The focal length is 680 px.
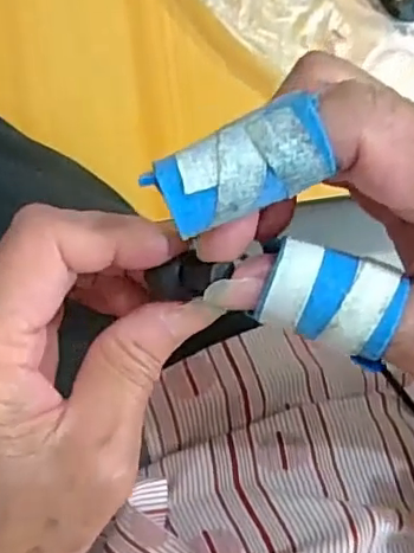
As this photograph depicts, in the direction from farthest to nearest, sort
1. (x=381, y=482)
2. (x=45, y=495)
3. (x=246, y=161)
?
(x=381, y=482)
(x=45, y=495)
(x=246, y=161)

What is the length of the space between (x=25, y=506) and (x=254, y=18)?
25.3 cm

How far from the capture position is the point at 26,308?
16.5 cm

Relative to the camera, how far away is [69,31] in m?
0.34

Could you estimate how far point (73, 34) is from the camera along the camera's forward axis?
0.34m

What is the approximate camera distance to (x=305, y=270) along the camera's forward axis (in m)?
0.18

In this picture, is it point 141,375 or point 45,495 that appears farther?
point 141,375

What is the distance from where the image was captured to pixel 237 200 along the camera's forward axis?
0.502ft

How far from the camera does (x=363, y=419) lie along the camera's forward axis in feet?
1.00

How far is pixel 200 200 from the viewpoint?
0.15m

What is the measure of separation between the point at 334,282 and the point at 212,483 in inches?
5.61

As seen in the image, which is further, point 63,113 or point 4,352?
point 63,113

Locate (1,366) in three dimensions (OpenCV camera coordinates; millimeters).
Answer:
(-49, 22, 161)

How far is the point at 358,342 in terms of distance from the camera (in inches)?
7.11

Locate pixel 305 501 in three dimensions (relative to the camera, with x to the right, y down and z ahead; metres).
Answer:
(0.040, 0.092, 0.273)

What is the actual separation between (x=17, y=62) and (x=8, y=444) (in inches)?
8.90

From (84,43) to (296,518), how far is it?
0.24 m

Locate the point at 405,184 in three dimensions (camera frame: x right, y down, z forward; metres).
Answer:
(0.043, -0.020, 0.155)

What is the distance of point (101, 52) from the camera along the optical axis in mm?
336

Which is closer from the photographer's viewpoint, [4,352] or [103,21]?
[4,352]

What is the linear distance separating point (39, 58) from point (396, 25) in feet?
0.56

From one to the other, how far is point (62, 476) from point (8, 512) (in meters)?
0.02

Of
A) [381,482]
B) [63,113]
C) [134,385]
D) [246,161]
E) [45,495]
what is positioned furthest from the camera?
[63,113]
